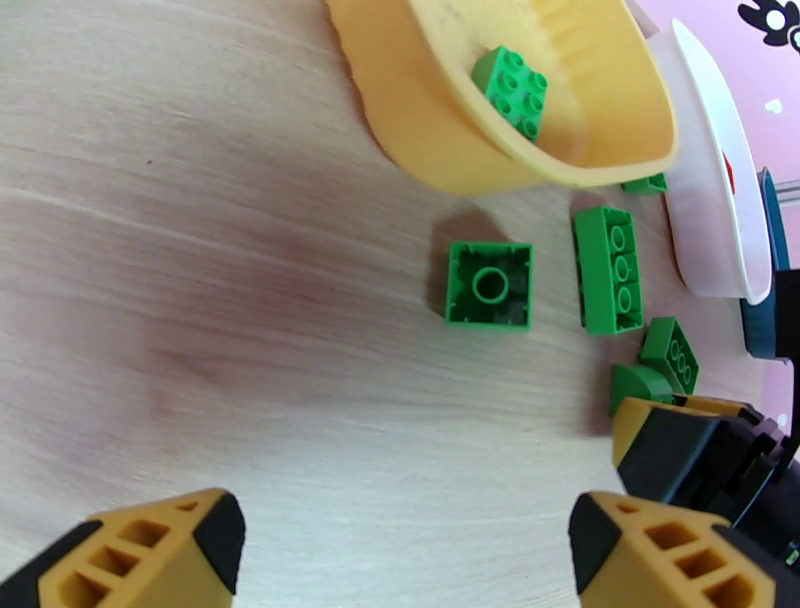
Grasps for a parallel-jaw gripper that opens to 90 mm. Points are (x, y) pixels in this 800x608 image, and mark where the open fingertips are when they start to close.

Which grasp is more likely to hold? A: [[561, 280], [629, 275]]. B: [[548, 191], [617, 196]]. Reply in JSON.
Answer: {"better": "A", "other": "slips"}

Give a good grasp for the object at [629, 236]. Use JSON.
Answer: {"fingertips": [[558, 324], [634, 340]]}

